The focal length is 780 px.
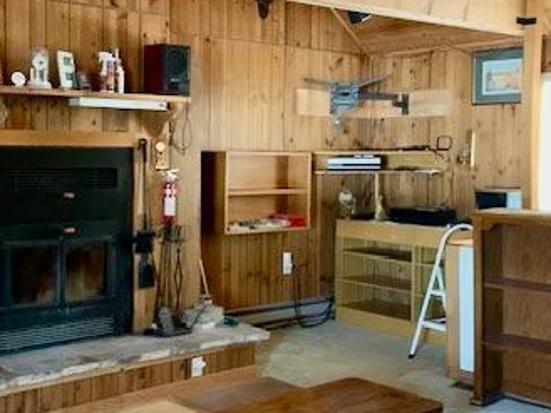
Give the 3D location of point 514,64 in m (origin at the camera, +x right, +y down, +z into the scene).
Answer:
(1.76, -1.05, 5.84)

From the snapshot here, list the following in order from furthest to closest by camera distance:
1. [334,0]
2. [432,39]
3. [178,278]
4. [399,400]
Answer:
[432,39]
[178,278]
[334,0]
[399,400]

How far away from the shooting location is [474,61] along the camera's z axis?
19.9ft

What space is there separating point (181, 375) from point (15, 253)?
1195 millimetres

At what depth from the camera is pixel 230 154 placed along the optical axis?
19.3 ft

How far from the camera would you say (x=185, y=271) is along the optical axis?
5.19 m

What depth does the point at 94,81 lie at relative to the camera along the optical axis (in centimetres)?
465

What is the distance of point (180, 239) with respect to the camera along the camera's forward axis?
5130 mm

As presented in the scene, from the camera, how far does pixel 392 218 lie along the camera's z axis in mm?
6289

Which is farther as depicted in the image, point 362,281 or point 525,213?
point 362,281

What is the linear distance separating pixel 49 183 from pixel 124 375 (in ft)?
3.87

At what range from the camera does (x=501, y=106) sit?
5.93 m

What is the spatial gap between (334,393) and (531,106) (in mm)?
2920

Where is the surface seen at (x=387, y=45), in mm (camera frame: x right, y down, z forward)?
(941, -1354, 6612)

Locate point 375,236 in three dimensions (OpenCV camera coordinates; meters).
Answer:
(0.79, 0.24, 6.25)

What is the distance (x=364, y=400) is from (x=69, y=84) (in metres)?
2.41

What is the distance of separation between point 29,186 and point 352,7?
81.0 inches

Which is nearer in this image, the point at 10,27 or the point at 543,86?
the point at 10,27

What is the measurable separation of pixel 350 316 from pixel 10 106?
336 cm

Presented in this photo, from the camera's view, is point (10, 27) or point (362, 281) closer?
point (10, 27)

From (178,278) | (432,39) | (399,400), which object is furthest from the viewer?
(432,39)

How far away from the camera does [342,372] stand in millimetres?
5113

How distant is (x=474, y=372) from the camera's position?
454 cm
